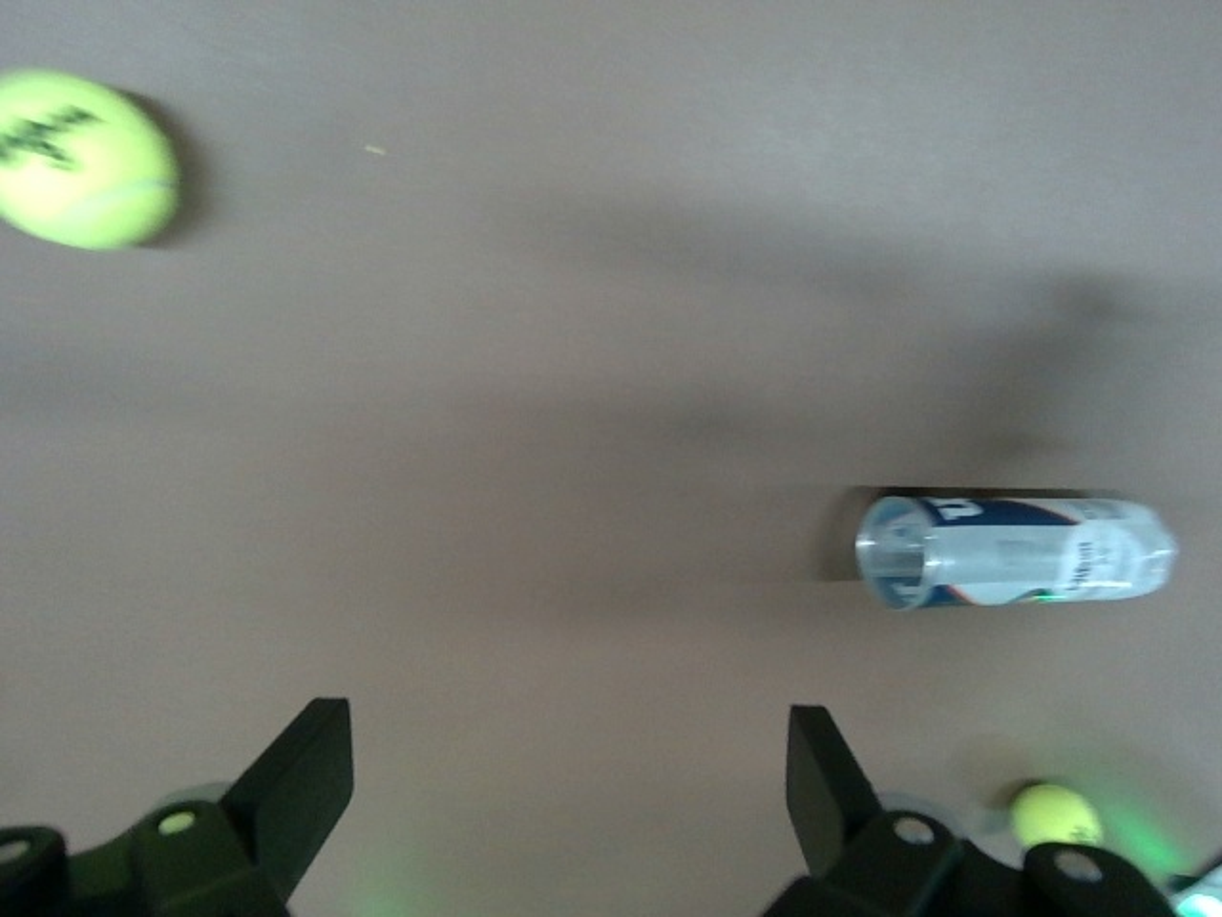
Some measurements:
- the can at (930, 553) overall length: 23 centimeters
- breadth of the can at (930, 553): 7 centimeters
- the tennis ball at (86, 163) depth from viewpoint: 29 centimeters
